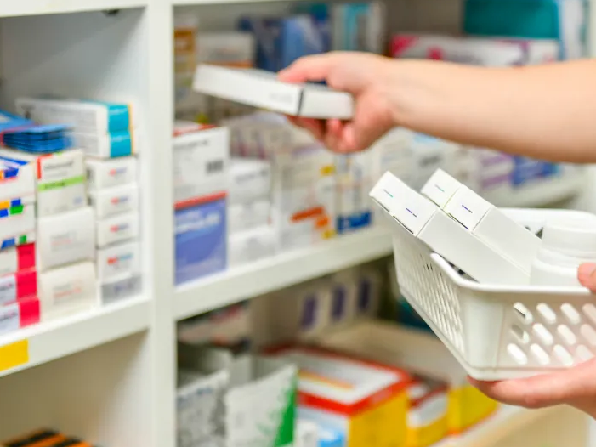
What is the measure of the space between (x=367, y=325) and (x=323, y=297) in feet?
0.50

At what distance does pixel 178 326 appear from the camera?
67.3 inches

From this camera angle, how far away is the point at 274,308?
6.48 ft

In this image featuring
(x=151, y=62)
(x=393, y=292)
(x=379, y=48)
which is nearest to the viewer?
(x=151, y=62)

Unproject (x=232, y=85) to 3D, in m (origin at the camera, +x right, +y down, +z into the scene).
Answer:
(-0.08, -0.17, 1.30)

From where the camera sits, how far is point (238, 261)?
4.51 feet

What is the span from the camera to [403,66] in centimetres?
134

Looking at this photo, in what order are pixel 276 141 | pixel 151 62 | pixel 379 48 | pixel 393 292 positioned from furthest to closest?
pixel 393 292
pixel 379 48
pixel 276 141
pixel 151 62

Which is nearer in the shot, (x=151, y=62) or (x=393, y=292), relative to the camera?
(x=151, y=62)

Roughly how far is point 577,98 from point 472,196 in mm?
451

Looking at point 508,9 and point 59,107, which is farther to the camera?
point 508,9

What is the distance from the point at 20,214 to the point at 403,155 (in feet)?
2.26

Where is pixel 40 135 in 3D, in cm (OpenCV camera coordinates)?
(-28, -9, 112)

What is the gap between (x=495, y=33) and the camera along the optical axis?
196 cm

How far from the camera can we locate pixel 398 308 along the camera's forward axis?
85.8 inches

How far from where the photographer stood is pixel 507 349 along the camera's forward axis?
83 cm

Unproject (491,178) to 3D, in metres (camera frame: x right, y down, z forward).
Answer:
(0.34, -0.08, 1.79)

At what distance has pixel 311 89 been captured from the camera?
4.29ft

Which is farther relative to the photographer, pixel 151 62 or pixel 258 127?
pixel 258 127

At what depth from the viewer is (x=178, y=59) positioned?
142 centimetres

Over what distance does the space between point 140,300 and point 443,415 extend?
726mm

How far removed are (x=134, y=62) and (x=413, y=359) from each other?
959 millimetres

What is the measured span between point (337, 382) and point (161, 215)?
0.55m
